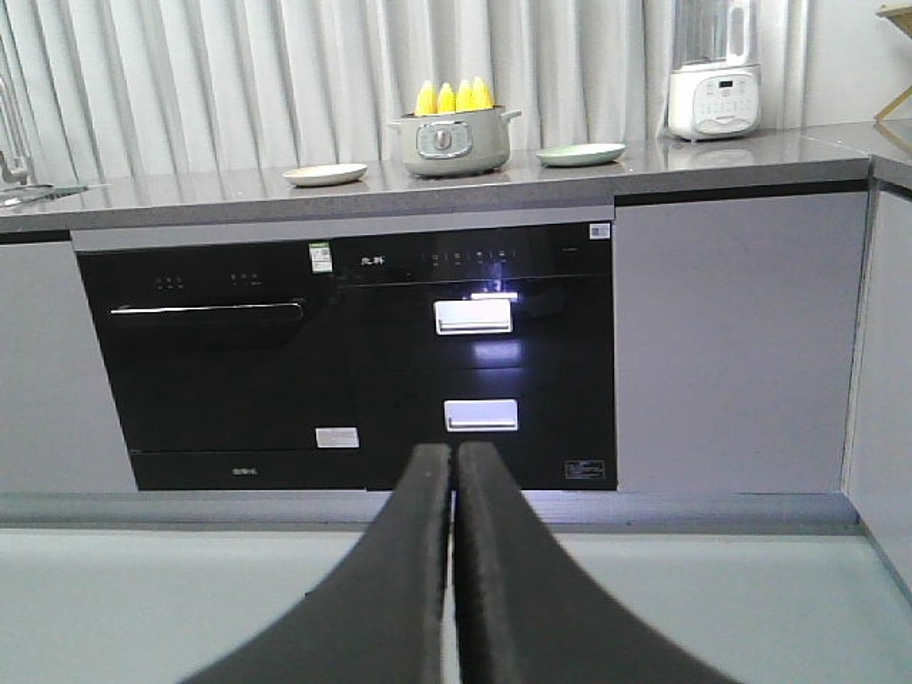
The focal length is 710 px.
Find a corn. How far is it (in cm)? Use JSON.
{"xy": [449, 99], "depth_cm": 163.6}
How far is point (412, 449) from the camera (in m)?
1.637
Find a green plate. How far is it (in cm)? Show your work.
Location: (583, 153)
Endpoints: (538, 158), (623, 153)
Span in the image = sqrt((623 - 538)^2 + (158 - 153)^2) = 85 px
Actual span ≈ 18.0 cm
Depth = focal length * actual span / span in the image = 710 * 18.0 / 85 = 150.4 cm
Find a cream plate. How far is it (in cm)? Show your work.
Location: (325, 174)
Endpoints: (285, 179), (365, 172)
Span in the image = sqrt((365 - 285)^2 + (179 - 172)^2) = 80 px
Actual span ≈ 17.6 cm
Depth = focal length * actual span / span in the image = 710 * 17.6 / 80 = 156.2 cm
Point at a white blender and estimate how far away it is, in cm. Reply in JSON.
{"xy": [714, 71], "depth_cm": 165.5}
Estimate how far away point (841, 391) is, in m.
1.459
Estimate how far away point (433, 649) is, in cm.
6.5
